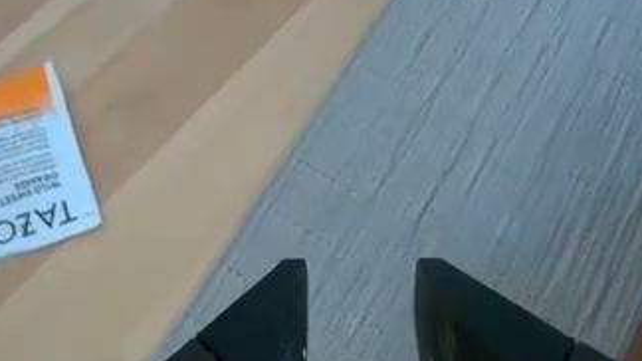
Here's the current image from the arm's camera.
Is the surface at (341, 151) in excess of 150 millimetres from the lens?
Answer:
yes
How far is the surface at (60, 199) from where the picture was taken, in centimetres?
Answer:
Roughly 26.1 centimetres from the viewpoint.
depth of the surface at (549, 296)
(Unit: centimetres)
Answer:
Roughly 26.5 centimetres.
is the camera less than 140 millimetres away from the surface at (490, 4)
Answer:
no
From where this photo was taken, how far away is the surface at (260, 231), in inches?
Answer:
It's 10.4 inches away.
